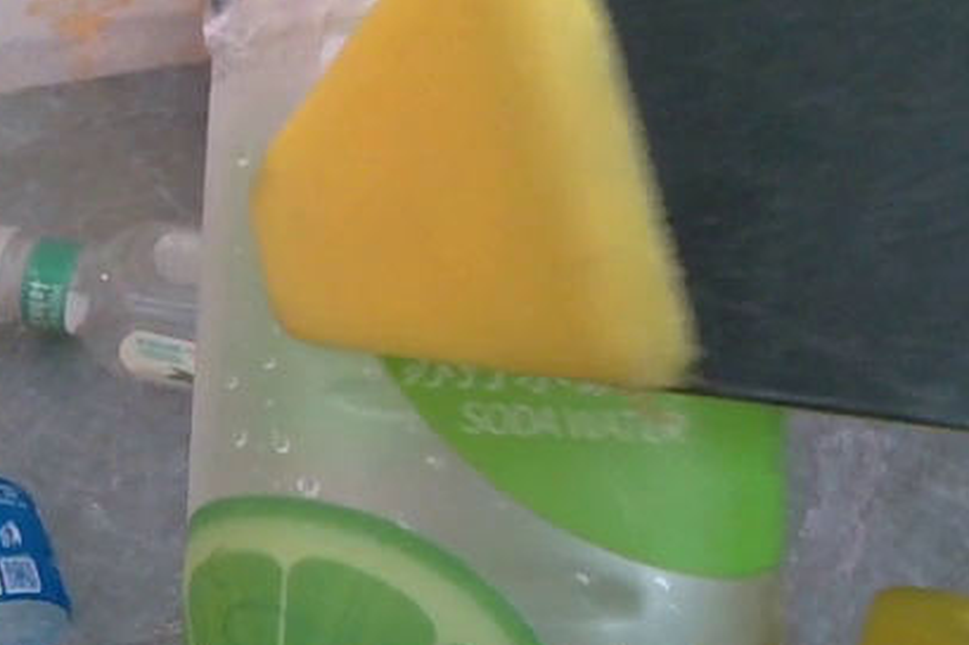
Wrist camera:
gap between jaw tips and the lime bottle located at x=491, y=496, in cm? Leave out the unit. 2.7
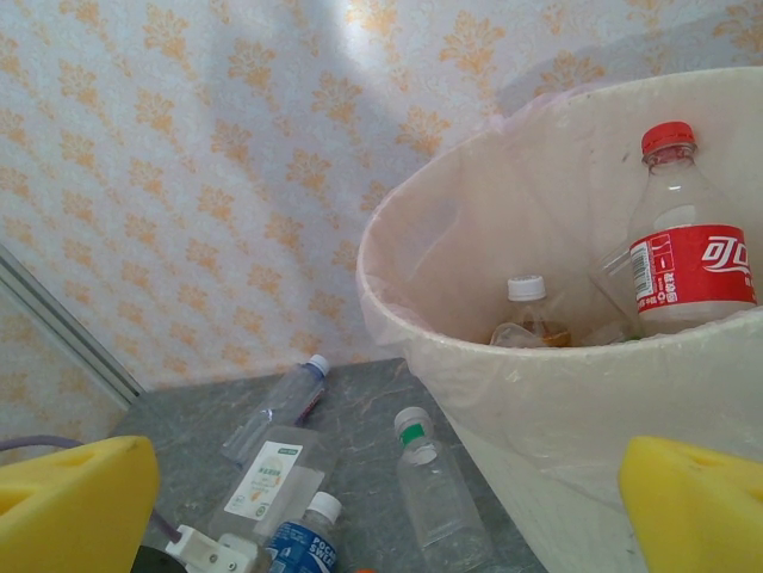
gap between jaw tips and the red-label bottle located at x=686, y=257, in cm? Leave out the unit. 25.0
